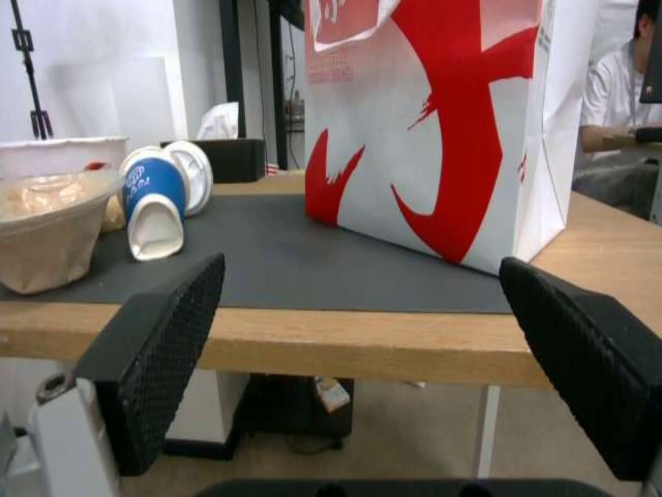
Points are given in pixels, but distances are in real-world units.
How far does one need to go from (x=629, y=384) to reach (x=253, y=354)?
195mm

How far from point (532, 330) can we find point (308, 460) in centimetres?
113.6

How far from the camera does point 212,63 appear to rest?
975mm

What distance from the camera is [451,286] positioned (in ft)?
0.889

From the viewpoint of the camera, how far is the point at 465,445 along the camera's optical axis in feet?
3.761

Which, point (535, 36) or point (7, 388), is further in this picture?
point (7, 388)

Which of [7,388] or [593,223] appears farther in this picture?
[7,388]

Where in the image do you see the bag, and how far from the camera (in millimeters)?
[442, 132], 294 millimeters

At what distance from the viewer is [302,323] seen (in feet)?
0.768

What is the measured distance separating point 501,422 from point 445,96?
1218 mm

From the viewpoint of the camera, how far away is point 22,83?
2.953 feet

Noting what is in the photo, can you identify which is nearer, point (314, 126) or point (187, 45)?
point (314, 126)

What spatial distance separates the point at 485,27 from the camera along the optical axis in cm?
25.7

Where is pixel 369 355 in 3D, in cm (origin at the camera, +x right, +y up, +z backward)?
(2.3, -4.9, -20.9)

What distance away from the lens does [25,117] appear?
92.1 cm

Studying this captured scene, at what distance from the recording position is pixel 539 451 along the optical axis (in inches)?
43.79

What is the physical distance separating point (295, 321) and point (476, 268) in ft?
0.556

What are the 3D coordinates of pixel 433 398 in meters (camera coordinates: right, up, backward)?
(0.403, -0.446, -1.337)
